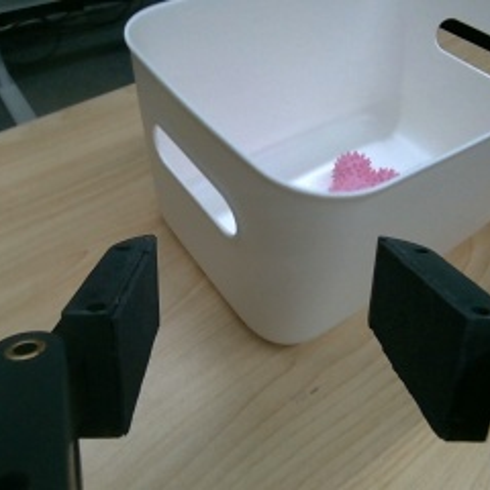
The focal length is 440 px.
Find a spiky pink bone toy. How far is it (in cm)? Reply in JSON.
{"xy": [356, 176], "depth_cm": 33.8}
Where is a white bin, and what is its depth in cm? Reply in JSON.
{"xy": [284, 82], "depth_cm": 35.7}
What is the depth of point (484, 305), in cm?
7.3
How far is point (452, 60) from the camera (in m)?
0.346
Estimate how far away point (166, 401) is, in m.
0.265
